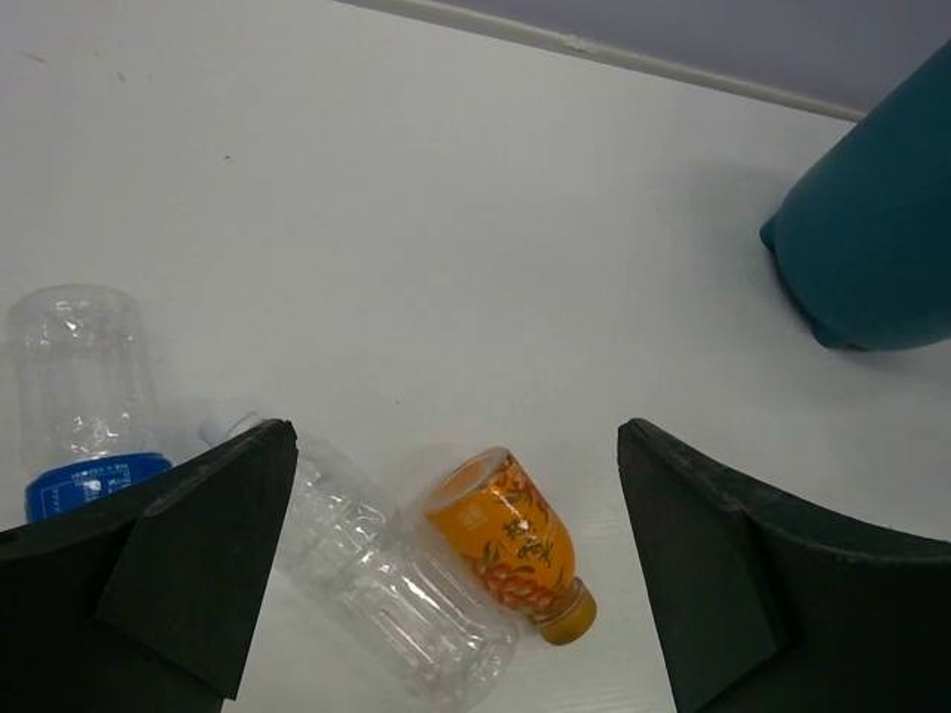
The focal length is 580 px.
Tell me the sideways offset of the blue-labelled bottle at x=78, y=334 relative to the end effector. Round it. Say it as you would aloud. Left nine inches
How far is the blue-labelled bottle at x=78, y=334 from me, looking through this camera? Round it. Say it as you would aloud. Thirteen inches
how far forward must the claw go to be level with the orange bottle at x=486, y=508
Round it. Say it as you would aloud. Two inches
